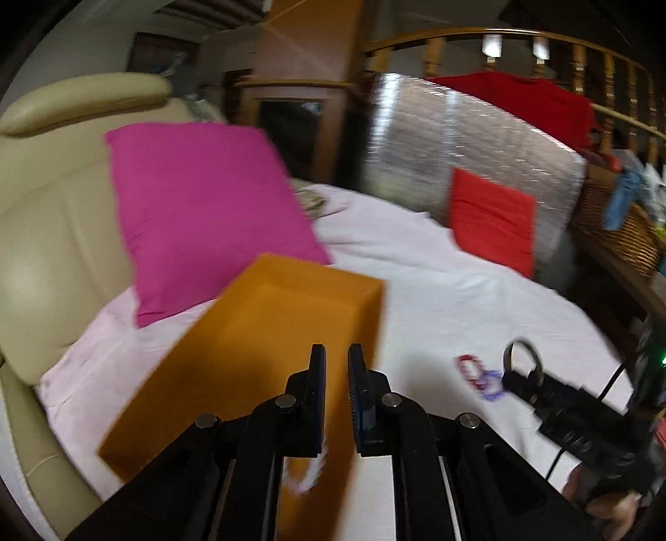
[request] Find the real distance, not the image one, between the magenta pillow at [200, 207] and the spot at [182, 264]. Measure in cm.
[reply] Around 9.0 centimeters.
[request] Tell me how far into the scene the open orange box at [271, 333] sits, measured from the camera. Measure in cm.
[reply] Around 32.8 centimeters.
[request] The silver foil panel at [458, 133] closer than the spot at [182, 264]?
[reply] No.
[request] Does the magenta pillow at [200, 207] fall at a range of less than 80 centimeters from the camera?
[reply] Yes.
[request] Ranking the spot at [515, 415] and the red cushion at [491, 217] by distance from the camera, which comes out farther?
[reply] The red cushion at [491, 217].
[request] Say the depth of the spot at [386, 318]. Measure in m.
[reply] Around 0.396 meters.
